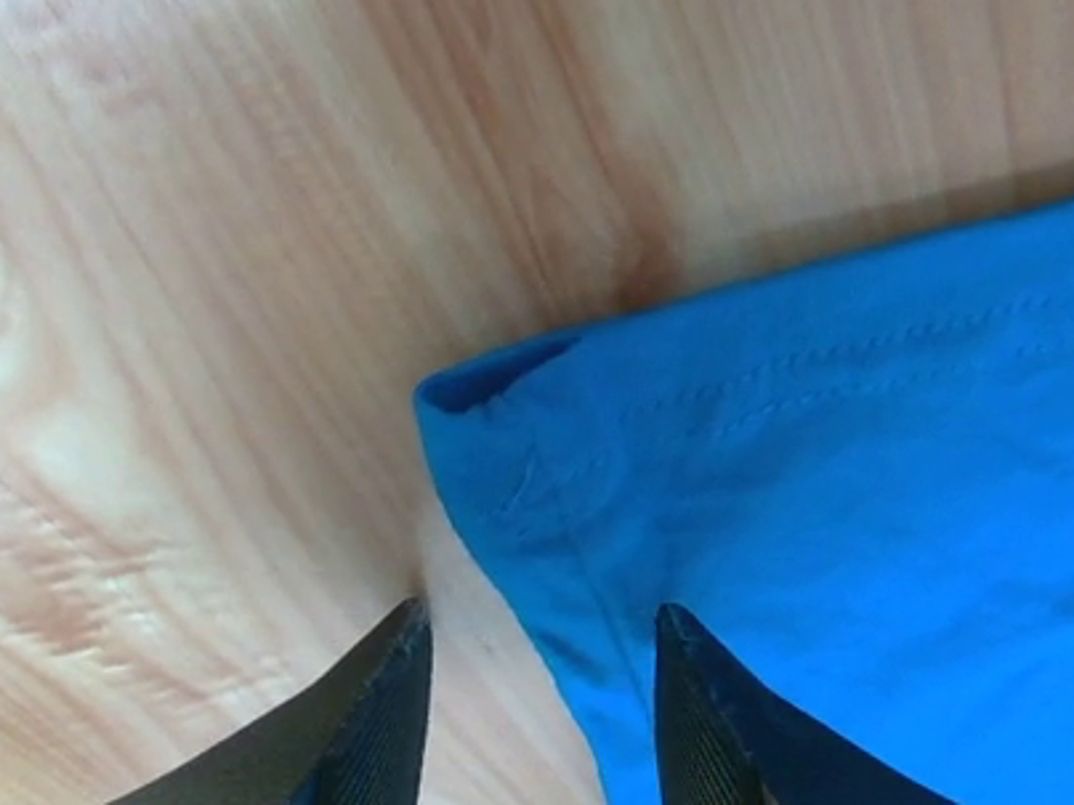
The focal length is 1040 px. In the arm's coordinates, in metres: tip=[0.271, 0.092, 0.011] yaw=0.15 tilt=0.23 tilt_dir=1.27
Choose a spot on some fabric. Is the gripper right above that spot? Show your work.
Fabric: at (1016, 492)
Where the gripper would land: (536, 612)
Gap right in the picture ≈ 0.069 m
Gap up in the picture ≈ 0.017 m
Picture right, in the arm's axes = (cos(yaw), sin(yaw)) = (cos(0.15), sin(0.15)) = (0.989, 0.149)
Picture up, in the arm's axes = (-sin(yaw), cos(yaw)) = (-0.149, 0.989)
Move = gap right × picture right + gap up × picture up = 0.069 × (0.989, 0.149) + 0.017 × (-0.149, 0.989) = (0.066, 0.027) m
New position = tip + move = (0.271, 0.092) + (0.066, 0.027) = (0.337, 0.119) m
Length of the move = √(0.066² + 0.027²) = 0.071 m
Lined up (within 0.02 m)? 0.071 ≥ 0.02, so no
